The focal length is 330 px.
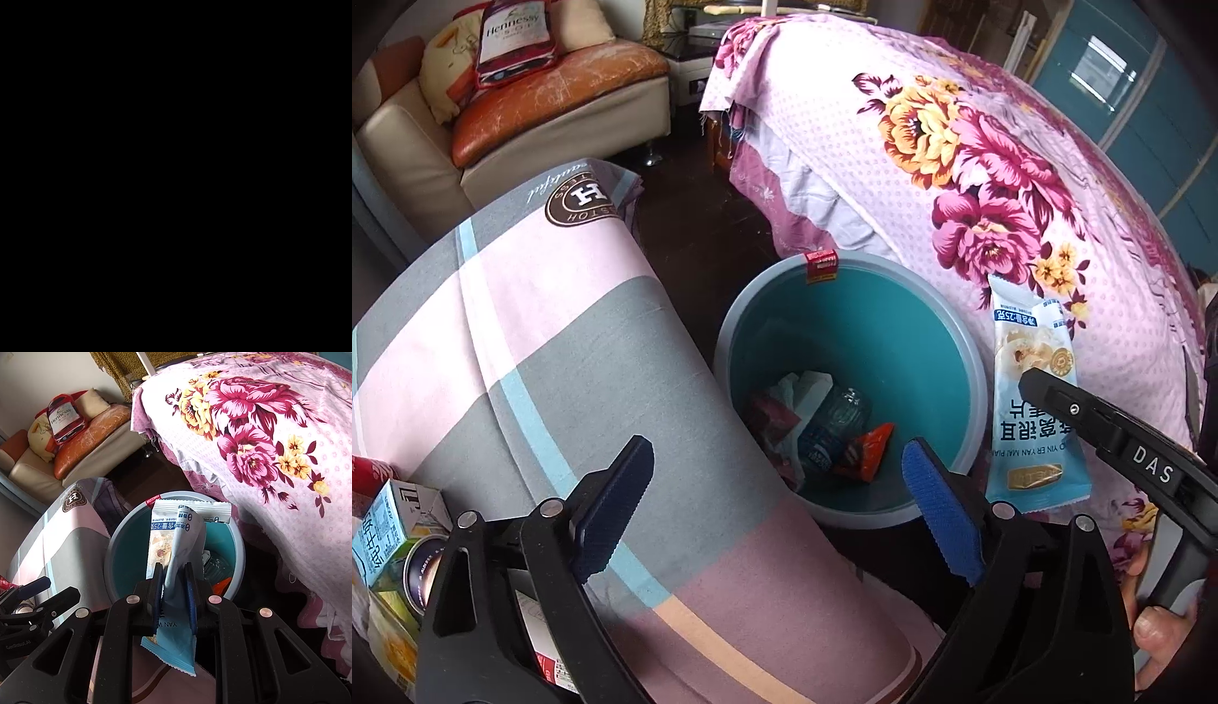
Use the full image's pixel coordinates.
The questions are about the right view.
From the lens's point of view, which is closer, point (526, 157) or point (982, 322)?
point (982, 322)

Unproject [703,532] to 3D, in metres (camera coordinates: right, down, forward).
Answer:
(-0.034, 0.087, 0.141)

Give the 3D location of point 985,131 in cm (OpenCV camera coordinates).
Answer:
(21.9, -23.0, 23.6)

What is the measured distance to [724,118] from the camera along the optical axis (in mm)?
493

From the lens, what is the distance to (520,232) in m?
0.198

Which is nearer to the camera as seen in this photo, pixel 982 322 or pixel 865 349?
pixel 982 322

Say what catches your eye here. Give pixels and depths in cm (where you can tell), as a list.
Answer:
- can [425, 572]
- crushed plastic bottle [834, 416]: 43.1 cm
- sofa [513, 109]
- teal trash bin [973, 379]: 26.0 cm
- floral cover [1003, 162]: 23.1 cm

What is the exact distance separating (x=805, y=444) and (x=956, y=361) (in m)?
0.210

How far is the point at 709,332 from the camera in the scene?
0.757m

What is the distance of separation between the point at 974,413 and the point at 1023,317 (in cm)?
12.5

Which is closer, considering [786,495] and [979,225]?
[786,495]

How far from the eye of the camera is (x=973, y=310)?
332 millimetres

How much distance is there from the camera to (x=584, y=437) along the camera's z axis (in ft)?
0.493

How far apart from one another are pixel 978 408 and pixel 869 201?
0.909 ft

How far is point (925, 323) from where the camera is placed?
1.009 feet

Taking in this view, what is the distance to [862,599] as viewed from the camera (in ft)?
0.453

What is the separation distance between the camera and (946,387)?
298 millimetres

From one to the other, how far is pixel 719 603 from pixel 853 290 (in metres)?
0.290
